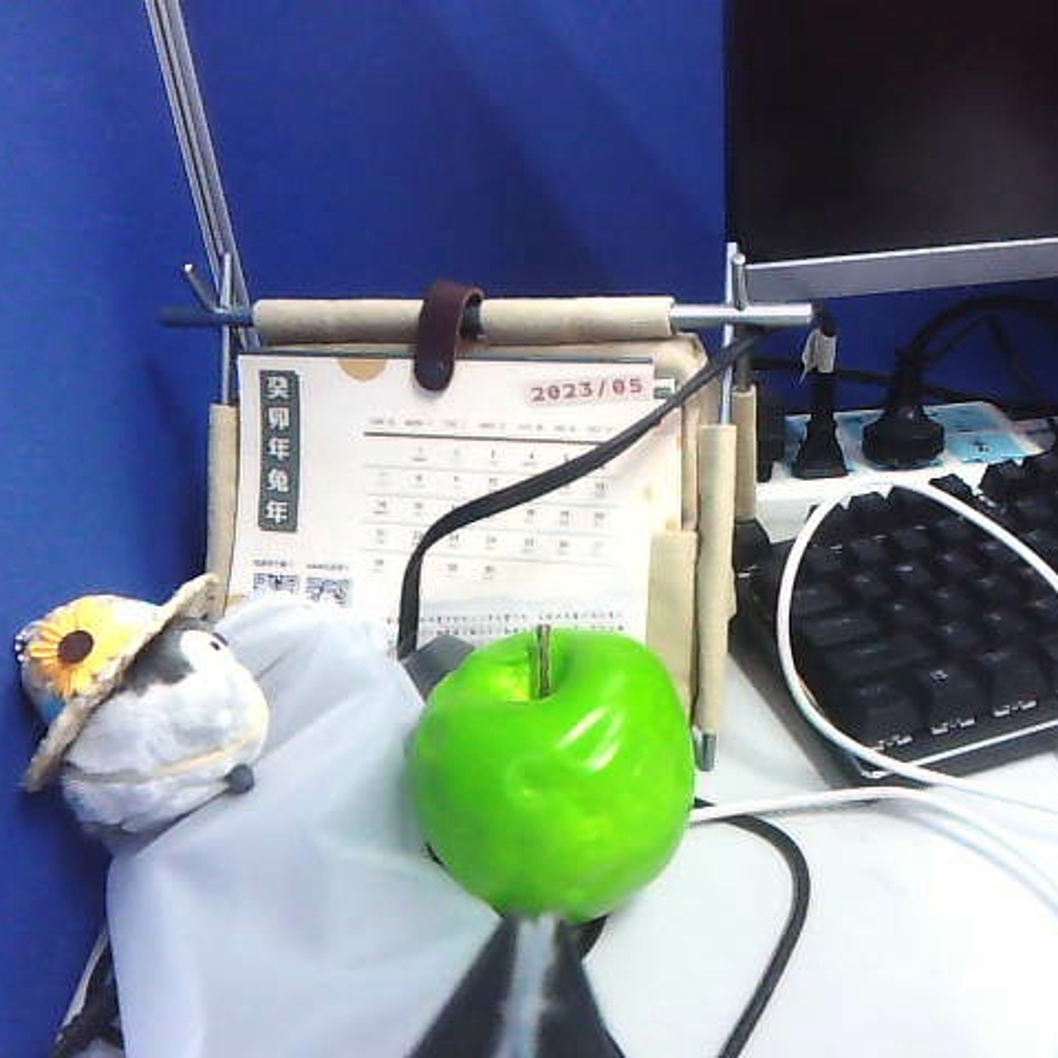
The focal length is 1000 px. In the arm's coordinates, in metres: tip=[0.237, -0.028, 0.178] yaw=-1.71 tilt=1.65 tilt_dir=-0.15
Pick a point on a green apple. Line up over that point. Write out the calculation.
Green apple: pixel (549, 768)
Going straight down, the gripper lands: below the picture
Gap right in the picture ≈ -0.020 m
Gap up in the picture ≈ 0.136 m
Picture right, in the arm's axes = (cos(yaw), sin(yaw)) = (cos(-1.71), sin(-1.71)) = (-0.139, -0.990)
Picture up, in the arm's axes = (-sin(yaw), cos(yaw)) = (0.990, -0.139)
Move = gap right × picture right + gap up × picture up = -0.020 × (-0.139, -0.990) + 0.136 × (0.990, -0.139) = (0.137, 0.001) m
Target = tip + move = (0.237, -0.028) + (0.137, 0.001) = (0.374, -0.027) m
Length of the move = √(0.137² + 0.001²) = 0.137 m
Lined up before the move (within 0.02 m)? 0.137 ≥ 0.02, so no
